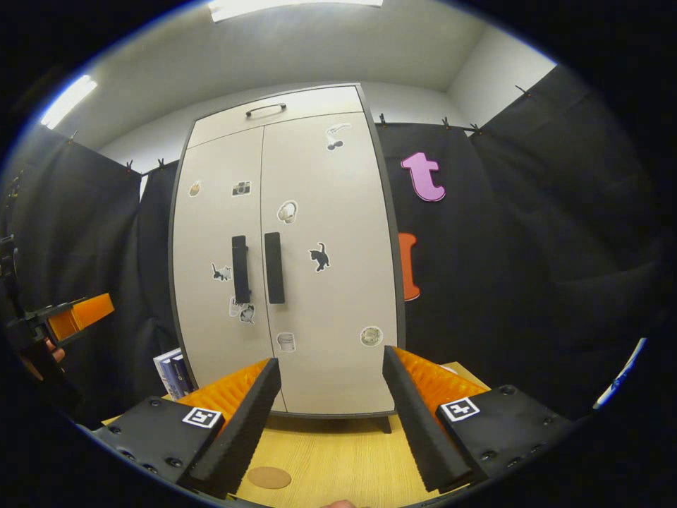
Q1. If you measured straight from the point at (267, 219) to the point at (221, 279) with a ruler, what would you get? Use cm. Reply in plain English.
A1. About 17.1 cm, straight-line.

Q2. Give the depth of the point at (267, 219) relative to the camera. Use cm. Reply in plain English.
A2. I'd estimate 42.8 cm.

Q3. Find the distance between the point at (484, 207) and the camera. Use cm. Reply in plain English.
A3. Roughly 91.6 cm from the viewpoint.

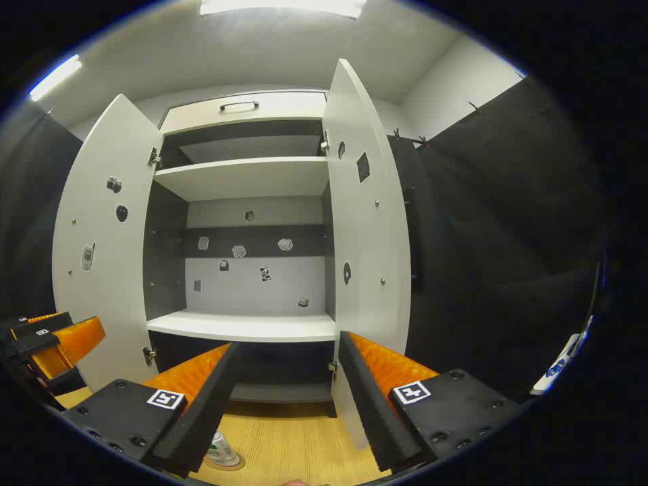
Q4. If you measured straight from the point at (109, 283) to the point at (253, 241) with a ruler, what would you get? Use cm. Reply in plain English.
A4. About 53.6 cm, straight-line.

Q5. Give the depth of the point at (302, 163) relative to the camera. Use cm. Reply in plain English.
A5. I'd estimate 49.8 cm.

Q6. Find the distance between the point at (390, 101) and the camera. Use cm. Reply in plain English.
A6. Roughly 177.7 cm from the viewpoint.

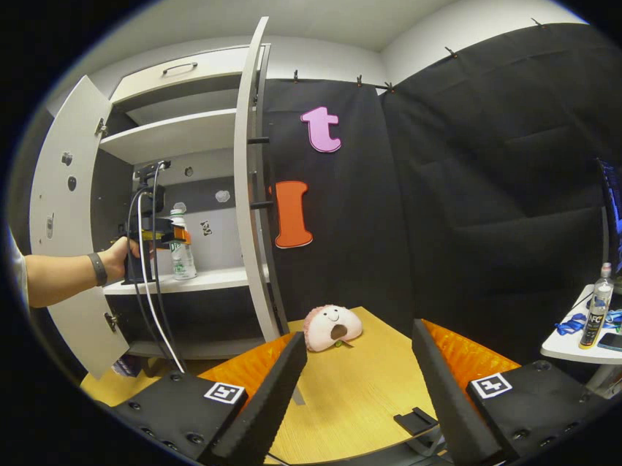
Q7. If you measured straight from the point at (214, 216) to the point at (331, 125) with a ruler, what would you get? Use cm. Reply in plain English.
A7. About 73.6 cm, straight-line.

Q8. Give the depth of the point at (454, 109) relative to the camera. Use cm. Reply in plain English.
A8. I'd estimate 72.7 cm.

Q9. Find the distance between the point at (331, 125) and the camera. Use cm. Reply in plain English.
A9. Roughly 105.0 cm from the viewpoint.

